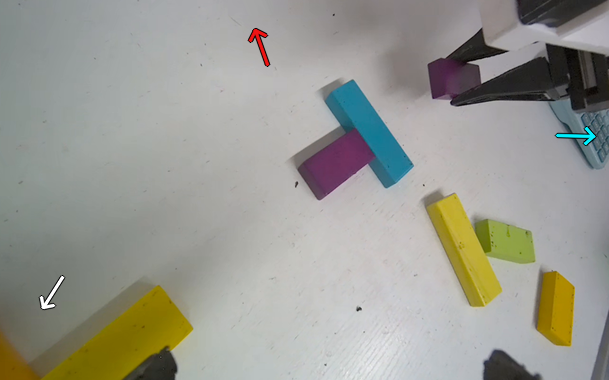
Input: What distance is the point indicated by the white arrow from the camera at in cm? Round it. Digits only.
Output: 17
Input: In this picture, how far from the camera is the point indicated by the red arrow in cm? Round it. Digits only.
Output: 27
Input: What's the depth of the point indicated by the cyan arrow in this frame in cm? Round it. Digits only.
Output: 41
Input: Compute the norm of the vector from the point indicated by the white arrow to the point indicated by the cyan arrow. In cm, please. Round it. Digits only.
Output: 59
